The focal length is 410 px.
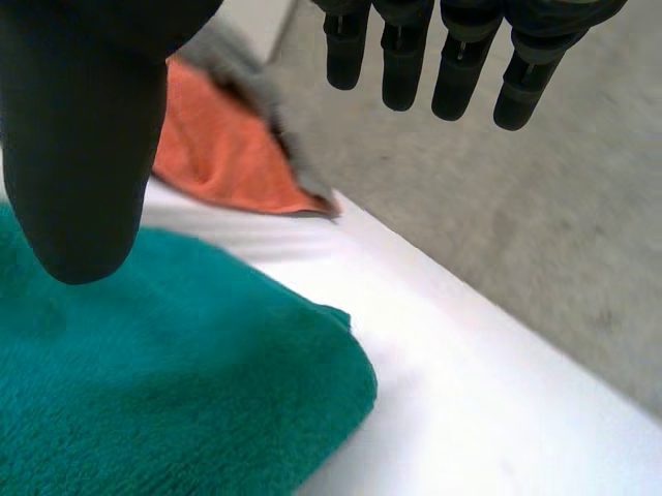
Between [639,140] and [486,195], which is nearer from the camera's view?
[639,140]

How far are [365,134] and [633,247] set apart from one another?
0.450 meters

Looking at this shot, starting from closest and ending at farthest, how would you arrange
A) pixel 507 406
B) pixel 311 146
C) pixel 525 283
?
pixel 507 406, pixel 525 283, pixel 311 146

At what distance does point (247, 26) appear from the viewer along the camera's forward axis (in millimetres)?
818

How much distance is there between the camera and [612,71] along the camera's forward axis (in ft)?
1.735

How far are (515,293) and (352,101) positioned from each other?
44.7cm

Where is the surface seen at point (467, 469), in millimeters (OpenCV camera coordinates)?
(91, 146, 262)

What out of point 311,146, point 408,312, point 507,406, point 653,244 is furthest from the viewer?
point 311,146

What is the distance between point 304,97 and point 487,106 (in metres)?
0.374

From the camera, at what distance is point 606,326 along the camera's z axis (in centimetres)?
54.1

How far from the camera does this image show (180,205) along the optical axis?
40.9 centimetres

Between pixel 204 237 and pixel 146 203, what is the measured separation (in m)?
0.065

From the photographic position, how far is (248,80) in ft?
1.599

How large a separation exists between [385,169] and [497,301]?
11.50 inches

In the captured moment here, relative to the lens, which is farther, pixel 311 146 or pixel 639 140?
pixel 311 146

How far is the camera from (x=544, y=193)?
581 millimetres

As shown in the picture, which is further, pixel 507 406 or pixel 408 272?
pixel 408 272

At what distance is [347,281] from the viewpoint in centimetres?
43.1

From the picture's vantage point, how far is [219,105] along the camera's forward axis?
477 millimetres

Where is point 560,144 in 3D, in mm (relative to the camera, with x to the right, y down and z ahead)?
(327, -141, 568)

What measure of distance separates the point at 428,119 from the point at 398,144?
65 mm

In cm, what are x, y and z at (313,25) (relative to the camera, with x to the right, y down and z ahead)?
(-2.7, -44.4, 81.9)

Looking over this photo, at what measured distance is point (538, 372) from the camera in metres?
0.458
